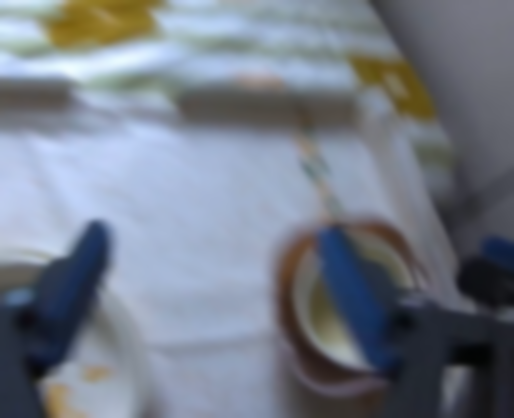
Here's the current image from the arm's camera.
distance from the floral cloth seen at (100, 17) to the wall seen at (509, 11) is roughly 1007 millimetres
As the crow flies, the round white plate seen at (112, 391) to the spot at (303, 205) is 257 millimetres.
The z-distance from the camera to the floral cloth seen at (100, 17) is 649 millimetres.
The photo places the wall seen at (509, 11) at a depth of 644 millimetres.
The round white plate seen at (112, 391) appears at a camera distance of 245 millimetres.
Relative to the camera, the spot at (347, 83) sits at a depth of 779 millimetres.
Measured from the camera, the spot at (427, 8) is 922 millimetres away.
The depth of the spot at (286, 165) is 396 millimetres.
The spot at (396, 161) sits 404 millimetres from the camera.
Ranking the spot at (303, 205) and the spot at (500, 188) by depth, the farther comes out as the spot at (500, 188).
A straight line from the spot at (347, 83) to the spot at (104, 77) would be 533 millimetres long.
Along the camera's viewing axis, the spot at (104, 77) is 567 millimetres out.
